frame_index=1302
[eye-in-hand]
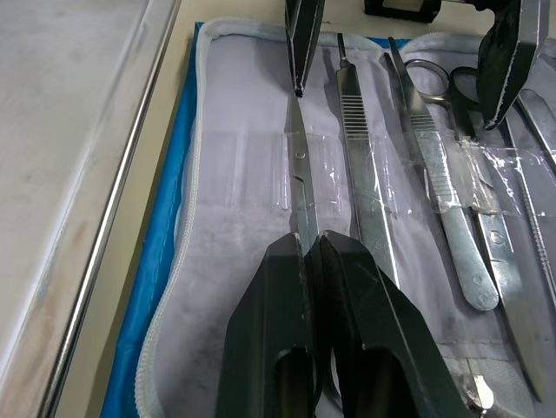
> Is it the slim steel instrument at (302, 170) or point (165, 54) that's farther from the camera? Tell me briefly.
Probably point (165, 54).
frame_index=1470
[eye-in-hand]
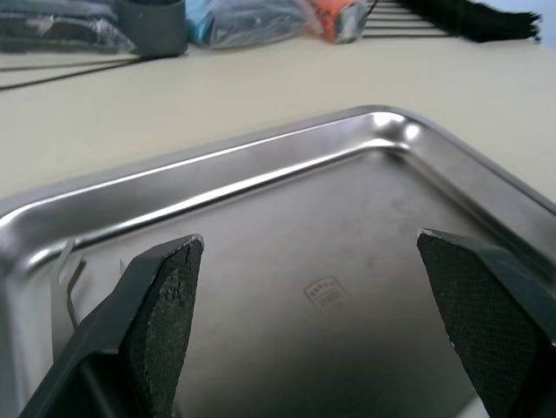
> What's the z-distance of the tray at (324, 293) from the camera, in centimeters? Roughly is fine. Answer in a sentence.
Its depth is about 19 centimeters.
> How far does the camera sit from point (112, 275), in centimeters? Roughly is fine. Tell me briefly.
Estimated at 17 centimeters.
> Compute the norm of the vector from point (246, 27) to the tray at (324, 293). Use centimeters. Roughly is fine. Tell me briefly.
Looks like 36 centimeters.
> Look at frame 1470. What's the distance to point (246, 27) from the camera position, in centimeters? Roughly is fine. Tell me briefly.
Looks like 41 centimeters.
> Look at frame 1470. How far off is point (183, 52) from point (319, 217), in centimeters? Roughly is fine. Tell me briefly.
Approximately 29 centimeters.
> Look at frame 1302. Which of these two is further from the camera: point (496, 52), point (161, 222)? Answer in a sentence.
Point (496, 52) is further away.
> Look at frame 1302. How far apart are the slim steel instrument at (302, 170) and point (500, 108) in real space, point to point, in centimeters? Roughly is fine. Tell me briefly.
About 8 centimeters, straight-line.
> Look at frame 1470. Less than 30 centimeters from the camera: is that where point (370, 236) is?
yes
